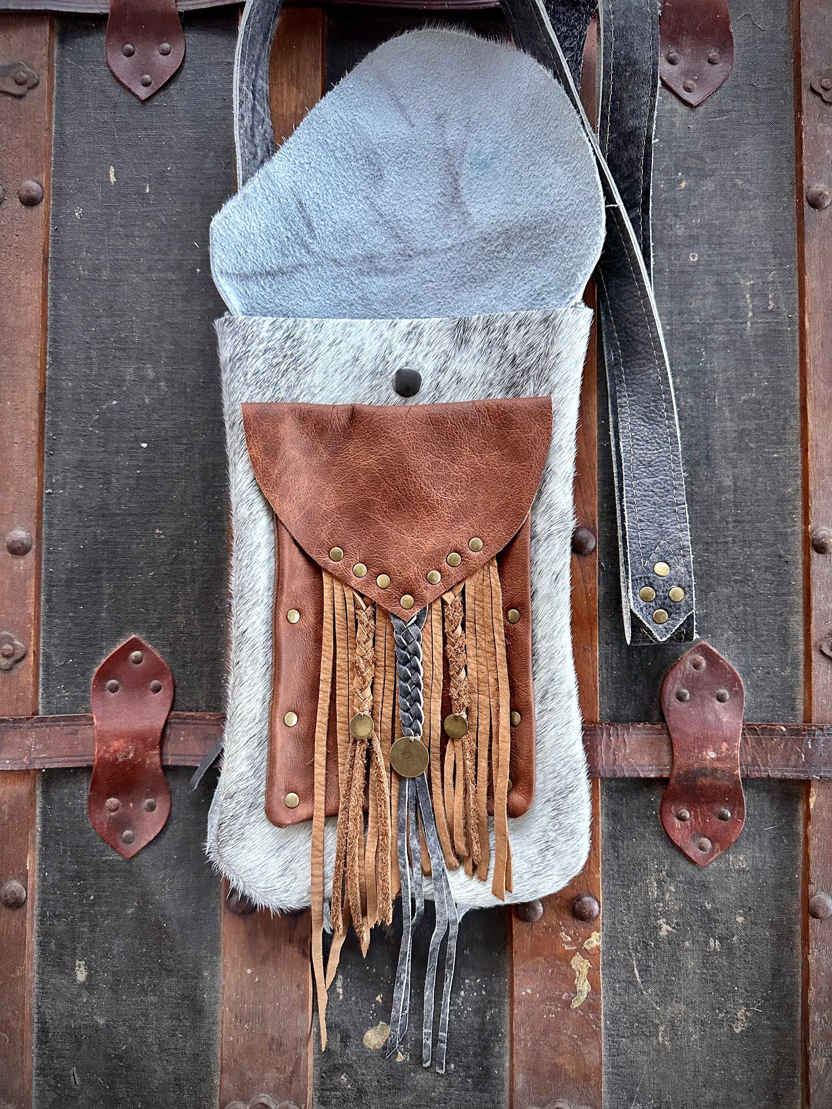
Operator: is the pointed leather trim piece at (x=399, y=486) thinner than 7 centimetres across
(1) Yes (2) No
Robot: (2)
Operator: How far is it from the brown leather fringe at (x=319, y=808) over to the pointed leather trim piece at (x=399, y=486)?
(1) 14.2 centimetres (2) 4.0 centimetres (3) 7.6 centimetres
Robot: (1)
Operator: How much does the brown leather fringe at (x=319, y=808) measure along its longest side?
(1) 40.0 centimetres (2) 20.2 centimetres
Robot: (2)
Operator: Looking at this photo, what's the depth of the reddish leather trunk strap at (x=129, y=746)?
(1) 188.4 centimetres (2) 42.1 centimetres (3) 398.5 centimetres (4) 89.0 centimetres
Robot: (2)
